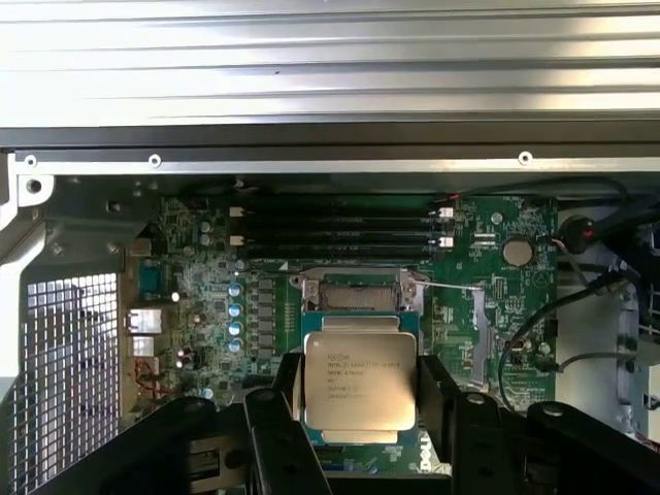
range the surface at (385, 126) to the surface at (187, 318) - 229 millimetres
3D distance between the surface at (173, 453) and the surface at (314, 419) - 62 millimetres
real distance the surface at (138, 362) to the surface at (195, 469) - 220 millimetres
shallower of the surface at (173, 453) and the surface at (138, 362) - The surface at (173, 453)
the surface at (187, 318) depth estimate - 310 millimetres
